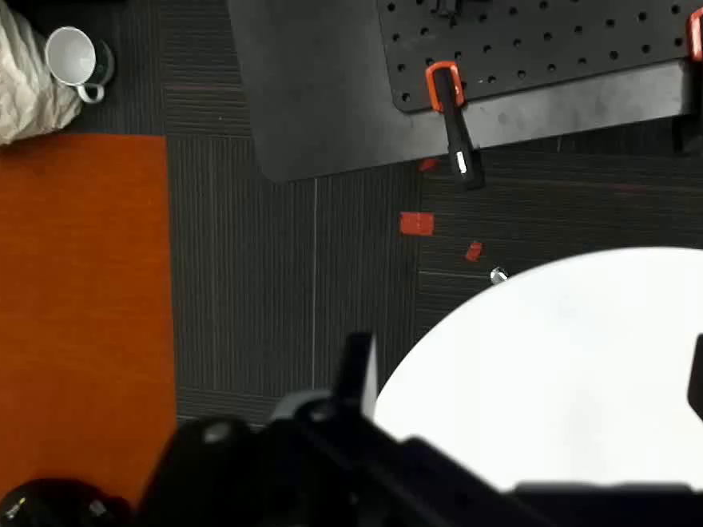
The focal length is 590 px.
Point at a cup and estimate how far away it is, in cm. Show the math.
Position in the image: (77, 54)
Edges: (66, 84), (91, 38)
Size in pixels = sqrt((91 - 66)^2 + (84 - 38)^2) = 52 px
Actual size ≈ 11.5 cm
Distance = focal length * actual size / size in pixels = 590 * 11.5 / 52 = 130.5 cm
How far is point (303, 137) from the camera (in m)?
0.552
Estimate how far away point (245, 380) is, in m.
1.412
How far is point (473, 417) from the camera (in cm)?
58.0
